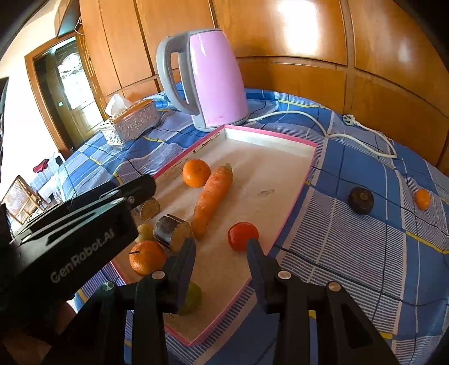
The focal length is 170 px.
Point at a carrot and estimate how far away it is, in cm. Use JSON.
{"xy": [213, 195], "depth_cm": 20.1}
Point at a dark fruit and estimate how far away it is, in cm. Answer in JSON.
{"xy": [361, 201], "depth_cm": 16.6}
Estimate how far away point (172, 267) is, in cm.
8.3
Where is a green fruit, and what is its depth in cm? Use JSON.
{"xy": [192, 299], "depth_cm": 12.2}
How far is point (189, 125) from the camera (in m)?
0.43
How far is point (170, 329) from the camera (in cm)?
10.1
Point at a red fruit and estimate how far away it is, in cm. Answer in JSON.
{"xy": [243, 236], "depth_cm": 15.7}
